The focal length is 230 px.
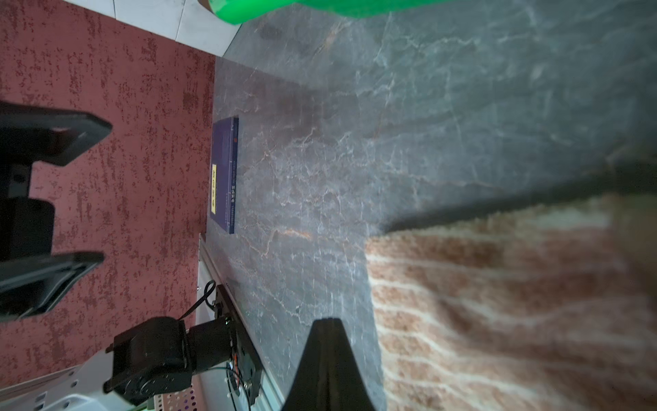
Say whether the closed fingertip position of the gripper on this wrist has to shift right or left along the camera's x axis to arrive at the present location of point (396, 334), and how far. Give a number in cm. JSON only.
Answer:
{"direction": "right", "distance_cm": 4.5}

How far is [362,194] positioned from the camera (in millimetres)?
175

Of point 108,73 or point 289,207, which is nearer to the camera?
point 289,207

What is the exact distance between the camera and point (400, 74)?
149 millimetres

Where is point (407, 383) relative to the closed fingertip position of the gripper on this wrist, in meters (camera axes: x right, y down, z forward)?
(0.050, 0.053, 0.046)

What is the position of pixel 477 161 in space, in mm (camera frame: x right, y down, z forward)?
(77, -19, 116)

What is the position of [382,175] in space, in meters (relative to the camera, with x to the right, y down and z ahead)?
(0.040, -0.018, 0.160)

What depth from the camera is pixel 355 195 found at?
0.182 m

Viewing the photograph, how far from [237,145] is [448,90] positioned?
33.7 centimetres

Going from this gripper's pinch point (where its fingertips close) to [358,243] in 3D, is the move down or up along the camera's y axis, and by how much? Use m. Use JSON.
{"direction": "up", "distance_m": 0.021}

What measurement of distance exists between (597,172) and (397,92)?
10.2cm

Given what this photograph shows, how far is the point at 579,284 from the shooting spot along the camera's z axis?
0.088 m

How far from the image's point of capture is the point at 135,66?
1.506ft

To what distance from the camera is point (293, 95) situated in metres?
0.250

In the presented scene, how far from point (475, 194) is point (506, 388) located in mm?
84

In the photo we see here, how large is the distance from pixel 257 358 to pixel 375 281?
0.264 metres

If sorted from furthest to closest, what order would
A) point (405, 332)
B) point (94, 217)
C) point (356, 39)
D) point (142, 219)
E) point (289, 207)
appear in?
point (142, 219) > point (94, 217) > point (289, 207) > point (356, 39) > point (405, 332)

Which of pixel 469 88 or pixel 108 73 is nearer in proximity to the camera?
pixel 469 88

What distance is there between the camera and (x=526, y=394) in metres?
0.099

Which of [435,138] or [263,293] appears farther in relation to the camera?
[263,293]

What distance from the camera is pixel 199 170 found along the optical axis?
581 mm

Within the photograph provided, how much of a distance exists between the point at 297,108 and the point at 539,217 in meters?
0.213

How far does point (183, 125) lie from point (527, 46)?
1.998 feet

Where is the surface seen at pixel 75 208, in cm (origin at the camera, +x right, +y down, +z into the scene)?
(-50.0, 1.1, 46.0)

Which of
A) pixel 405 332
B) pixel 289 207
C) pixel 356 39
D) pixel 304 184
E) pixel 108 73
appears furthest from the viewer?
pixel 108 73

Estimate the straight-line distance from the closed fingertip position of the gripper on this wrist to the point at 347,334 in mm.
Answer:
108

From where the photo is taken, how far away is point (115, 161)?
477mm
